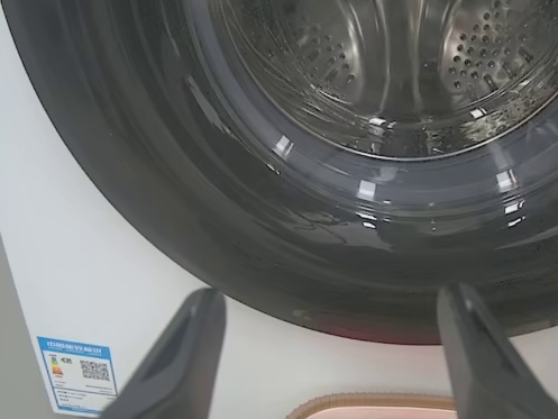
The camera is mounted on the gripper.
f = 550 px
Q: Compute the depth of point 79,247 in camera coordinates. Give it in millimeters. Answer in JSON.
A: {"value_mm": 438}
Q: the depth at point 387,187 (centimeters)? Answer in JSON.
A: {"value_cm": 38.3}
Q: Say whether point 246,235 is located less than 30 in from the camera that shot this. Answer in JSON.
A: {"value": true}
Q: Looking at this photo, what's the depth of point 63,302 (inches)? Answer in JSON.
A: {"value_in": 18.8}
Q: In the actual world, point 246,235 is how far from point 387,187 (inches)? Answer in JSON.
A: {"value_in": 4.1}
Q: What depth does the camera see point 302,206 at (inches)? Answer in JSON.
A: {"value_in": 14.8}
